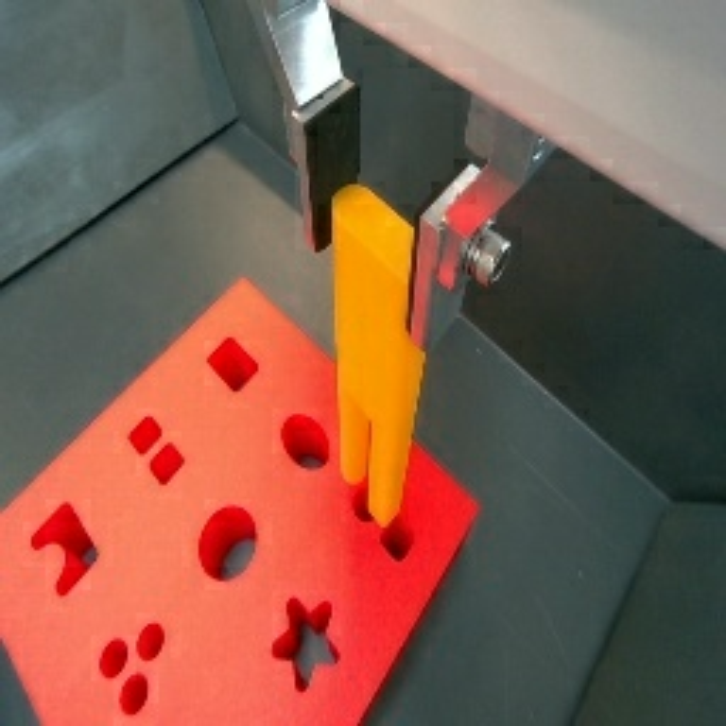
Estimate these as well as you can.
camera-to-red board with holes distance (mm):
276
